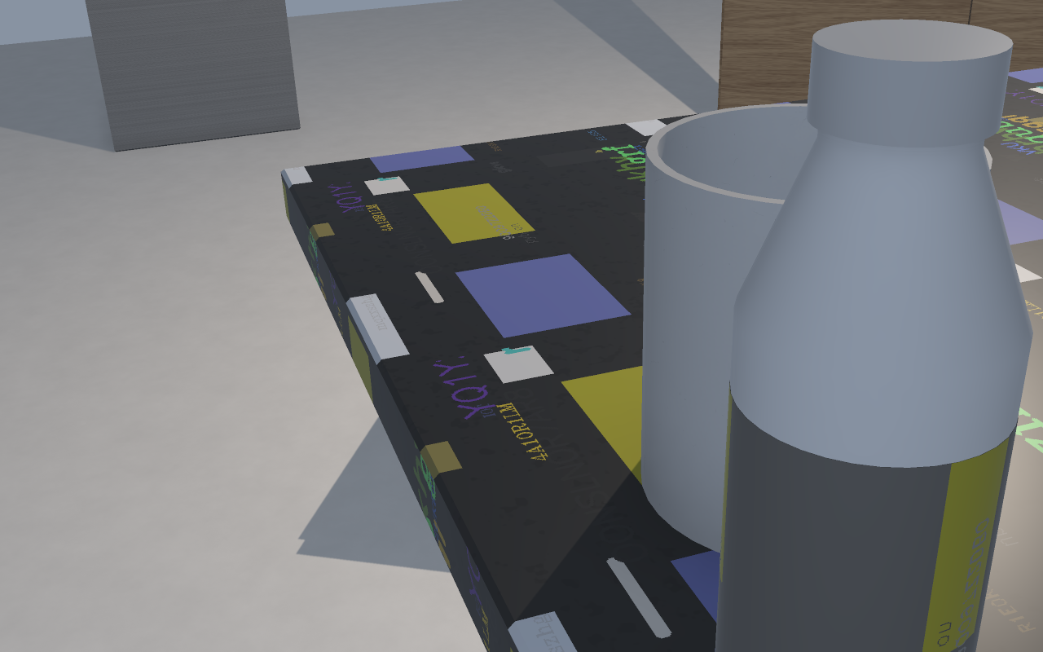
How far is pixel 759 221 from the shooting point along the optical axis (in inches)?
10.73

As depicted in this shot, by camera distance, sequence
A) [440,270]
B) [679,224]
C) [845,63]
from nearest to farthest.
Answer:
[845,63] < [679,224] < [440,270]

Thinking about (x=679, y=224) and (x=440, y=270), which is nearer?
(x=679, y=224)

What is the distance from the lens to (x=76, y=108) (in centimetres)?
335.6

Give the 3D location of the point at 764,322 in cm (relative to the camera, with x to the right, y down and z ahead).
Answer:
(4.1, -0.1, 19.3)

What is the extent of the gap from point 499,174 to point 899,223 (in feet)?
1.48

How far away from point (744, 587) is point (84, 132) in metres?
3.22

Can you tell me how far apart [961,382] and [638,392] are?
22.2cm

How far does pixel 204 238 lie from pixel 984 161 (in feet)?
7.65

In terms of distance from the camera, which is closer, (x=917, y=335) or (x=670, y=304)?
(x=917, y=335)

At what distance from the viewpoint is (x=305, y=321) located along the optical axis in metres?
2.02

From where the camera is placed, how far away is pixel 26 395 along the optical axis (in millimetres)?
1809

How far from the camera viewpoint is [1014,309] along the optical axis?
7.32 inches

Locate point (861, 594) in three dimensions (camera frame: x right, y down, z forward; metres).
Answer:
(0.059, 0.046, 0.199)

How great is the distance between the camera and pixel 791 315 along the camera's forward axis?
188mm

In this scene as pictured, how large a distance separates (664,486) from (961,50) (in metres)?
0.18

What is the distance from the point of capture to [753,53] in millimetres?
1392

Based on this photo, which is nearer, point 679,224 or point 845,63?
point 845,63

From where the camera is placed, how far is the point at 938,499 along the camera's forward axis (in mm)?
190

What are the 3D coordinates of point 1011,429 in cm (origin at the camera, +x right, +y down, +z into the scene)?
(8.3, 1.8, 19.5)

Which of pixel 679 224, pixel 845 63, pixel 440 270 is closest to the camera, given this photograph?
pixel 845 63

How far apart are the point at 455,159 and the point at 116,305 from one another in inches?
63.98

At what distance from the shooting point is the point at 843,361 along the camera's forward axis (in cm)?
18.2
